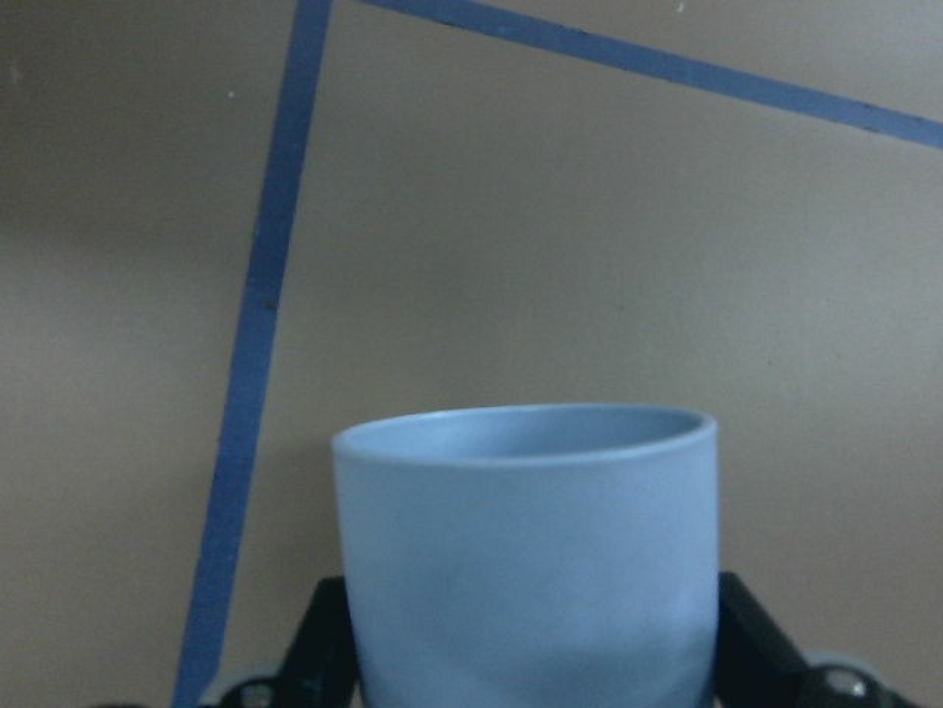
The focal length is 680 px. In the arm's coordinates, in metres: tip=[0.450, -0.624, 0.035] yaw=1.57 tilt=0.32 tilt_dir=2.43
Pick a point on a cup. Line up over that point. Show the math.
Cup: at (531, 546)
Going straight down, the gripper lands at: (526, 605)
Error right in the picture: about -0.011 m
Error up in the picture: about 0.019 m
Picture right, in the arm's axes = (cos(yaw), sin(yaw)) = (cos(1.57), sin(1.57)) = (0.001, 1.000)
Picture up, in the arm's axes = (-sin(yaw), cos(yaw)) = (-1.000, 0.001)
Move = error right * picture right + error up * picture up = -0.011 * (0.001, 1.000) + 0.019 * (-1.000, 0.001) = (-0.019, -0.011) m
New position = tip + move = (0.450, -0.624) + (-0.019, -0.011) = (0.431, -0.635) m
Distance to move = sqrt((-0.019)^2 + (-0.011)^2) = 0.022 m
Already lined up (within 0.02 m)? 0.022 >= 0.02, so no
